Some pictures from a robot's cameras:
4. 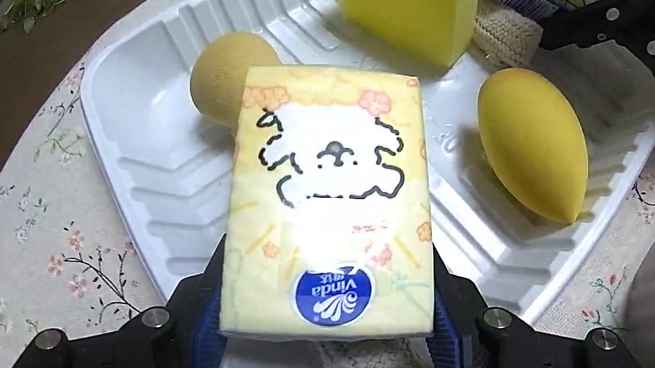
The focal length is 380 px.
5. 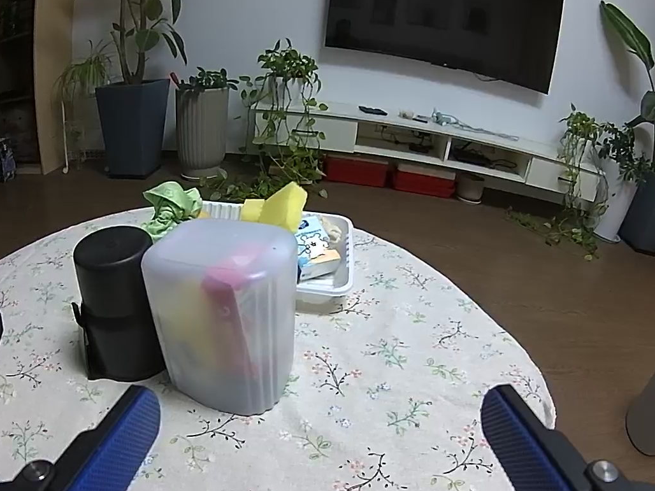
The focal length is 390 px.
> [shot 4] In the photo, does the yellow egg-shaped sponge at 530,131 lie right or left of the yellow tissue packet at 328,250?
right
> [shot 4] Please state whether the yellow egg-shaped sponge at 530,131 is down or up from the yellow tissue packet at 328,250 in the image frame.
up
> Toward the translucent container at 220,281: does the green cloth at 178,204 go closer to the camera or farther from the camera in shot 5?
closer
